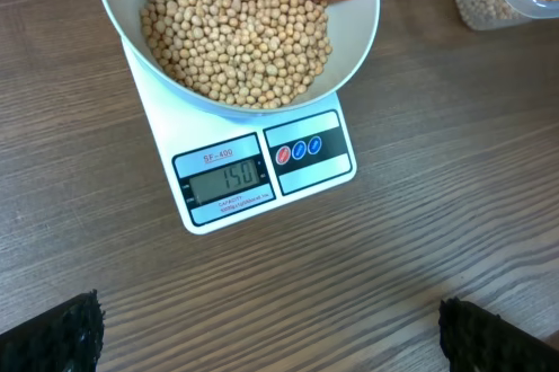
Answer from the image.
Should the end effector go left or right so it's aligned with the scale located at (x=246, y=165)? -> left
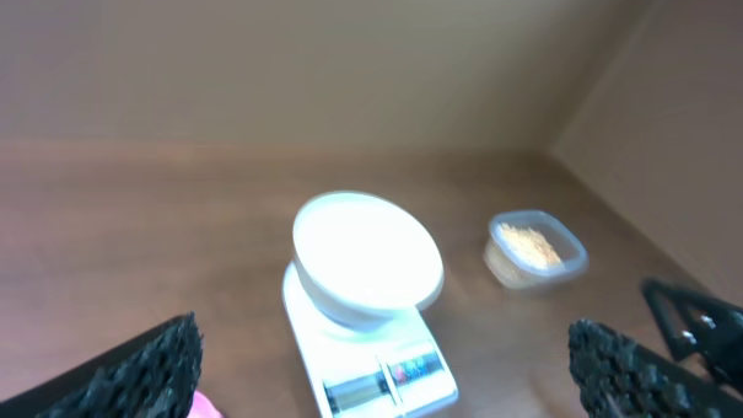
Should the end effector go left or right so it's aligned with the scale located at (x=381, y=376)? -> left
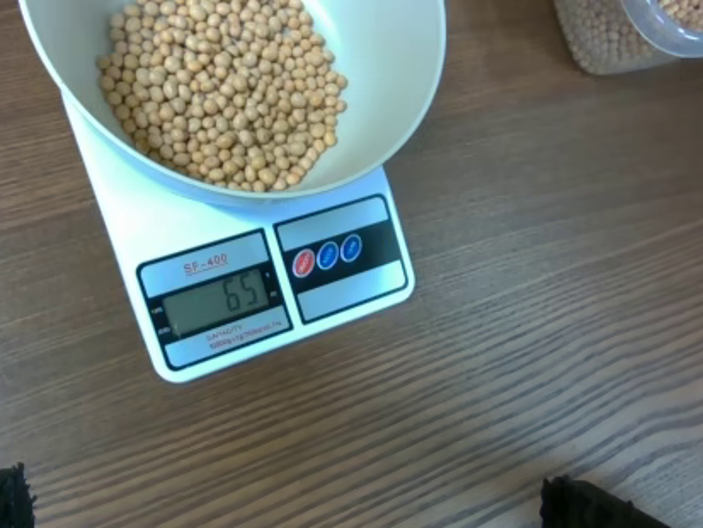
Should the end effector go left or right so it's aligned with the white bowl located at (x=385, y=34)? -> right
